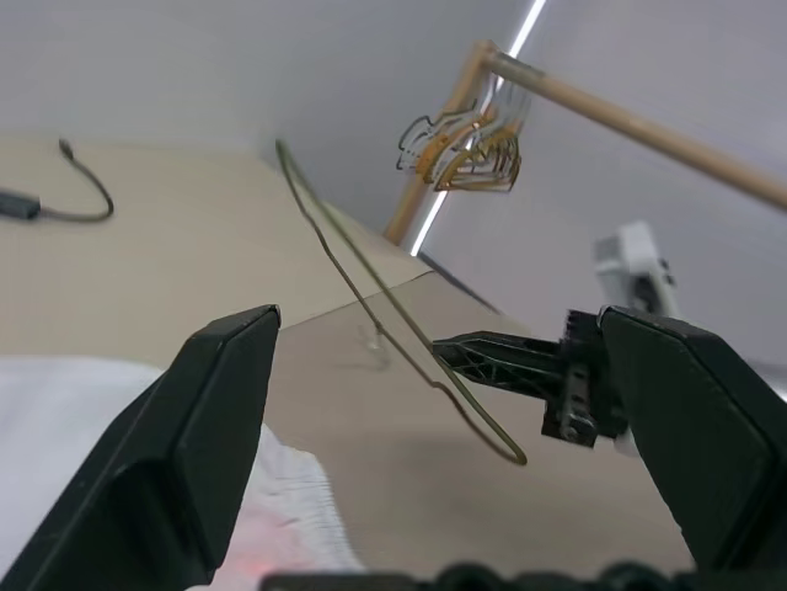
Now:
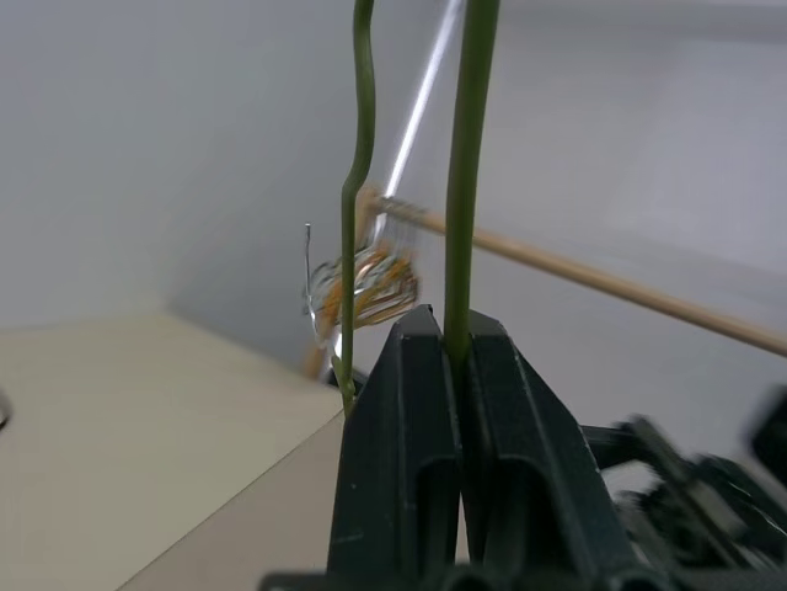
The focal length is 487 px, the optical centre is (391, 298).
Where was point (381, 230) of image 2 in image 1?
[491, 93]
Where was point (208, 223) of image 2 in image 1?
[309, 67]
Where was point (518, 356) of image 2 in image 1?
on the gripper
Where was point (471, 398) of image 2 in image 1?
on the gripper
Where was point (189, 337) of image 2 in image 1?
[279, 183]
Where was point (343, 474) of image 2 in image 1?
on the gripper
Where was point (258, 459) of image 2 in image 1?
[332, 296]
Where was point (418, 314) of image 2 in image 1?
on the gripper
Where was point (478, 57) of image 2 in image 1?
out of view
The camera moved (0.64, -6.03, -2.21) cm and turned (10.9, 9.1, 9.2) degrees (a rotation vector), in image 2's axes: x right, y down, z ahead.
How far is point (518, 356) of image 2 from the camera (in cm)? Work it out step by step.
Match in image 1: it moves with the camera, so can't triangulate
Depth ≈ 7.2 cm
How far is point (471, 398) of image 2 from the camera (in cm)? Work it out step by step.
Match in image 1: it moves with the camera, so can't triangulate
Depth ≈ 6.7 cm
